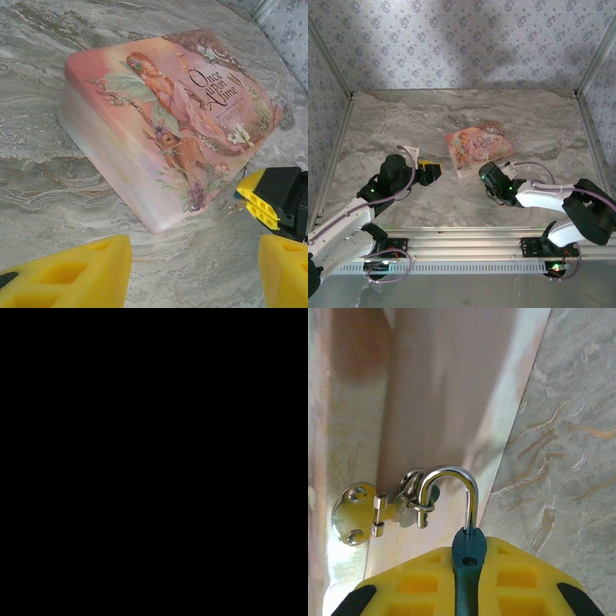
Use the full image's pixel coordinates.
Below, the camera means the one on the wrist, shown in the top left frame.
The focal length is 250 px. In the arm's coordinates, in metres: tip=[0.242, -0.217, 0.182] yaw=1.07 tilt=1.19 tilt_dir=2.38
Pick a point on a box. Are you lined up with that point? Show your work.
Box: at (169, 115)
Going straight down, the gripper lands at: (82, 300)
Gap right in the picture ≈ 0.022 m
Gap up in the picture ≈ 0.148 m
Picture right, in the arm's axes = (cos(yaw), sin(yaw)) = (cos(1.07), sin(1.07)) = (0.480, 0.877)
Picture up, in the arm's axes = (-sin(yaw), cos(yaw)) = (-0.877, 0.480)
Move = gap right × picture right + gap up × picture up = 0.022 × (0.480, 0.877) + 0.148 × (-0.877, 0.480) = (-0.119, 0.090) m
Target = tip + move = (0.242, -0.217) + (-0.119, 0.090) = (0.123, -0.127) m
Distance to move = √((-0.119)² + 0.090²) = 0.149 m
Lined up (within 0.02 m)? 0.149 ≥ 0.02, so no
